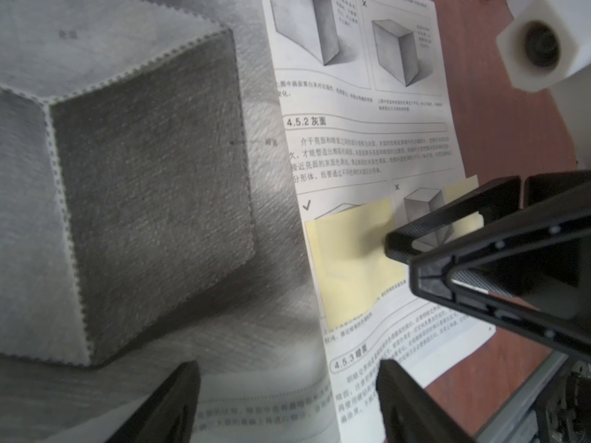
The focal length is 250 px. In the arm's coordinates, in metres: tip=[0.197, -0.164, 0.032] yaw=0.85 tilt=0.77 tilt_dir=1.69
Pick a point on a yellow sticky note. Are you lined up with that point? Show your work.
Yellow sticky note: at (351, 264)
Going straight down, the gripper lands at: (267, 346)
Gap right in the picture ~ 0.054 m
Gap up in the picture ~ 0.033 m
Picture right, in the arm's axes = (cos(yaw), sin(yaw)) = (cos(0.85), sin(0.85)) = (0.660, 0.751)
Picture up, in the arm's axes = (-sin(yaw), cos(yaw)) = (-0.751, 0.660)
Move = gap right * picture right + gap up * picture up = 0.054 * (0.660, 0.751) + 0.033 * (-0.751, 0.660) = (0.011, 0.062) m
Goal = tip + move = (0.197, -0.164) + (0.011, 0.062) = (0.208, -0.102) m
Distance to move = sqrt(0.011**2 + 0.062**2) = 0.063 m
Lined up (within 0.02 m)? 0.063 >= 0.02, so no
